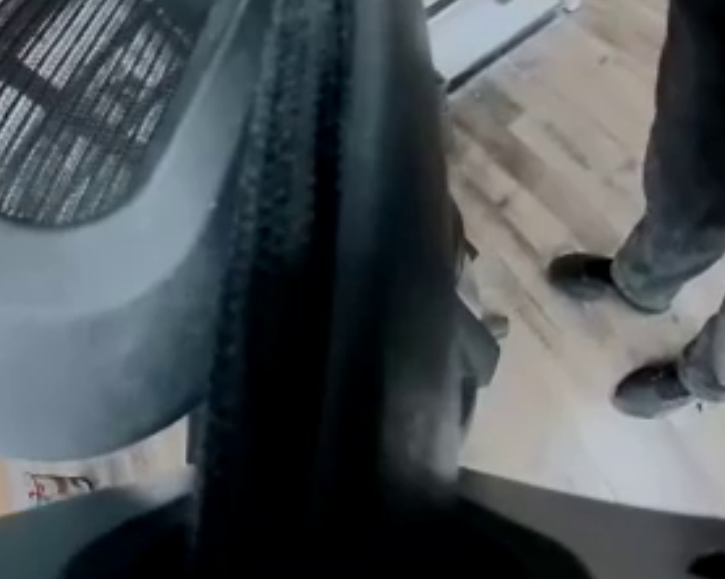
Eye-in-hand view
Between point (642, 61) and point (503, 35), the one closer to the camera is point (642, 61).
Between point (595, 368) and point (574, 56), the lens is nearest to point (595, 368).
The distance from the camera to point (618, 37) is 1113 millimetres.
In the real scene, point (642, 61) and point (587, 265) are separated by 799 millimetres, point to point.
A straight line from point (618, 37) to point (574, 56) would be 190 millimetres long.
